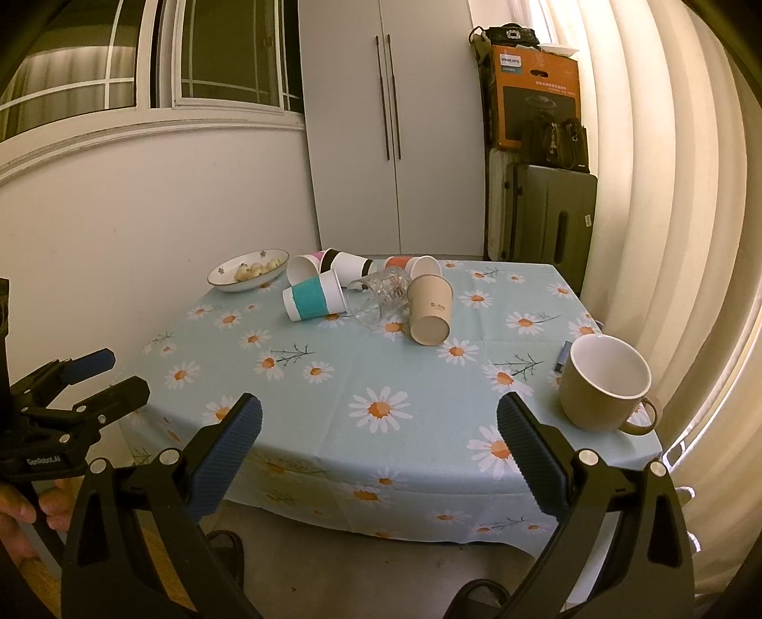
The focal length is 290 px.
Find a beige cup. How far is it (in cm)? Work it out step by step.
Location: (429, 293)
Edge pixels: (409, 309), (451, 309)
Apparent span = 451 − 409 = 42 px
Physical span ≈ 5.4 cm
Distance = focal length × physical span / apparent span = 290 × 5.4 / 42 = 37.3 cm
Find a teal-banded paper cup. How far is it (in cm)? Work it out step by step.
Location: (313, 297)
Edge pixels: (285, 306), (341, 289)
Apparent span = √((341 − 285)² + (306 − 289)²) = 59 px
Physical span ≈ 9.1 cm
Distance = focal length × physical span / apparent span = 290 × 9.1 / 59 = 44.7 cm
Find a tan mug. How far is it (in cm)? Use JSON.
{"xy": [607, 377], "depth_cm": 24.0}
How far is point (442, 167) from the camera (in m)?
1.43
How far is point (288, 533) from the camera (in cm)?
49.8
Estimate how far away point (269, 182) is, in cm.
124.3
